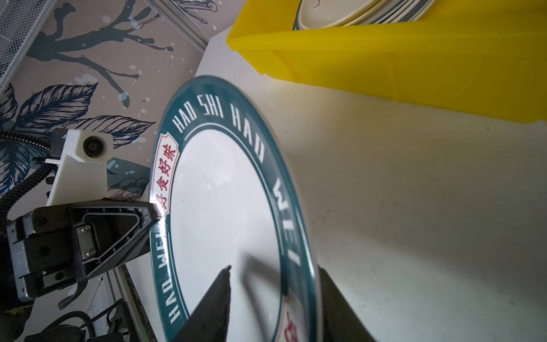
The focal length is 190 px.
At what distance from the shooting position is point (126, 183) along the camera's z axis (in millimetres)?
610

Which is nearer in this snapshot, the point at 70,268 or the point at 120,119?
the point at 70,268

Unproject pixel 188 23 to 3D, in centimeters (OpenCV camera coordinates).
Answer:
(-28.1, -45.1, 63.8)

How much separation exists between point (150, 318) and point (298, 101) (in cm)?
47.0

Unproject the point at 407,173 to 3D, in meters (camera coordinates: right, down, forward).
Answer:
(0.130, 0.005, 0.185)

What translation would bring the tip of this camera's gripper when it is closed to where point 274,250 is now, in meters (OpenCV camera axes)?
(0.002, -0.013, -0.001)

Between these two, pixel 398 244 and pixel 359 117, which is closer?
pixel 398 244

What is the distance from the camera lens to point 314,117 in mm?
275

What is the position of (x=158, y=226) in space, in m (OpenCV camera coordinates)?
(-0.106, 0.050, 0.177)

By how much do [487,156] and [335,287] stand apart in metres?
0.17

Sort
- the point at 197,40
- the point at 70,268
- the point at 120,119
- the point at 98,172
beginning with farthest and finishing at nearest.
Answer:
the point at 197,40 > the point at 120,119 > the point at 98,172 > the point at 70,268

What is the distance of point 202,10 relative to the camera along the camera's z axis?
23.08 inches

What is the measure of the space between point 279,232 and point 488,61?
15.5 centimetres

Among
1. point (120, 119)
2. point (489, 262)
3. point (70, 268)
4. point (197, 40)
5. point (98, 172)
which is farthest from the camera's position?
point (197, 40)

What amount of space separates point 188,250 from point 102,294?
2.085ft

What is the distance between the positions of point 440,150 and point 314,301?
0.19 metres

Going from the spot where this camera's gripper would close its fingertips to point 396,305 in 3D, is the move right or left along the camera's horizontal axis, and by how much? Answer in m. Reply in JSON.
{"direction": "right", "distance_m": 0.105}

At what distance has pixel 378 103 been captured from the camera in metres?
0.22

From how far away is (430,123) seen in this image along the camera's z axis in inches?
7.32

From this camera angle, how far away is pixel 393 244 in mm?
175

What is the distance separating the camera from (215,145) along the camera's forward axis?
0.12m

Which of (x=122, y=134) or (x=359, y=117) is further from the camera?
(x=122, y=134)

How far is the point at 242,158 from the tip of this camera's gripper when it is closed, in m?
0.06

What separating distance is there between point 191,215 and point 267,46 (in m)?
0.20

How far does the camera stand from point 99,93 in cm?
53.6

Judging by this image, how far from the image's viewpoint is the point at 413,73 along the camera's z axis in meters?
0.16

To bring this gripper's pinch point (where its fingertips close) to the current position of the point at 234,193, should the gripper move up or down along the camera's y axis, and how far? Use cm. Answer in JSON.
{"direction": "up", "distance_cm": 3.6}
